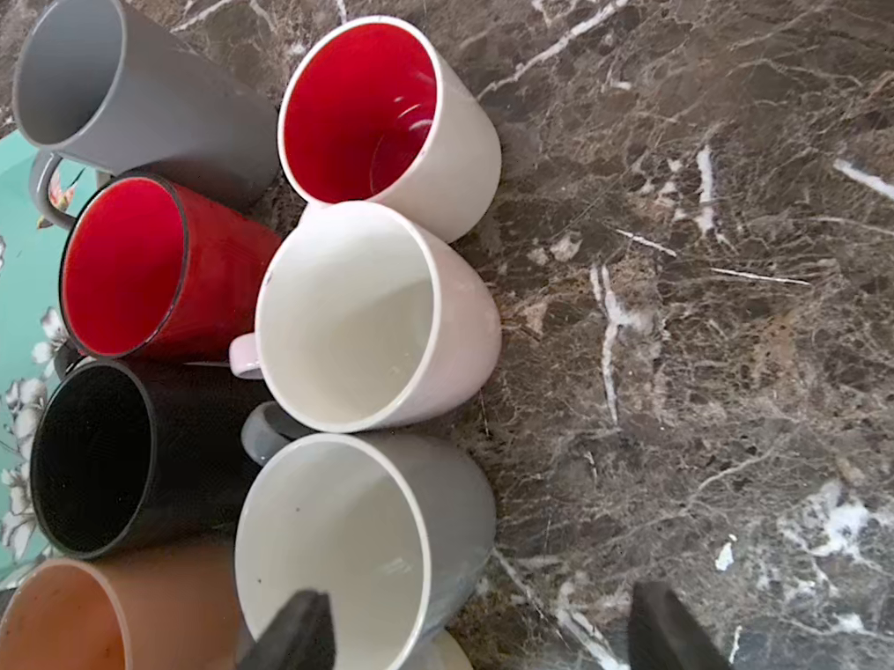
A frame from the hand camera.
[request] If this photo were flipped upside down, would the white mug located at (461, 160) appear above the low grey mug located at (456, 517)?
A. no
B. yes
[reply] A
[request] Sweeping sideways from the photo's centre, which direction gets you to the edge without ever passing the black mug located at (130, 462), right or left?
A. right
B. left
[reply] A
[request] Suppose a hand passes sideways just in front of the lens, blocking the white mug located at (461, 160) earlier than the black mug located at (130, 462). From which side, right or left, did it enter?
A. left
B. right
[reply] B
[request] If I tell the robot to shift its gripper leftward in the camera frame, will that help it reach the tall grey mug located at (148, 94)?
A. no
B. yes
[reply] B
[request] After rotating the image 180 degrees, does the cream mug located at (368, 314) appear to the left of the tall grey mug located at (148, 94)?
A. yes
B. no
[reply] A
